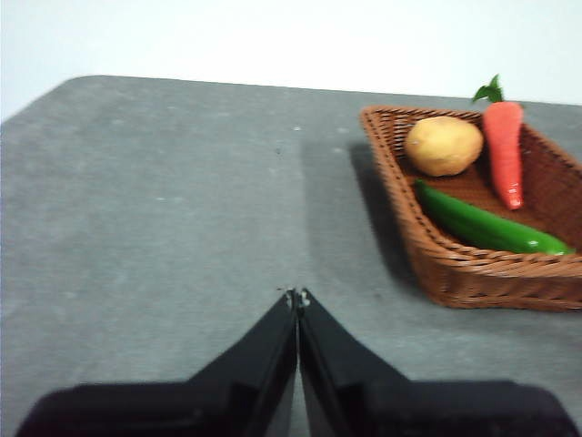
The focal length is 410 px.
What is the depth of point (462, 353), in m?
0.266
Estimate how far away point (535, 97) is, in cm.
76.7
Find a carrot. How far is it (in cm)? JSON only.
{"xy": [505, 150], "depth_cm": 42.8}
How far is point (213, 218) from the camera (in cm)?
36.7
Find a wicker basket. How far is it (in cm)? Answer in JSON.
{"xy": [473, 274], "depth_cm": 24.7}
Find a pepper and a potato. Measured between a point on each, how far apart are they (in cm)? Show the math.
Pepper: at (486, 225), depth ~ 32.5 cm
Potato: at (445, 145), depth ~ 41.0 cm
Offset in the image plane ~ 7.8 cm
Depth offset = 41.0 - 32.5 = 8.5 cm
Straight-line distance = sqrt(offset in the image plane**2 + depth offset**2) = sqrt(7.8**2 + 8.5**2) = 11.5 cm
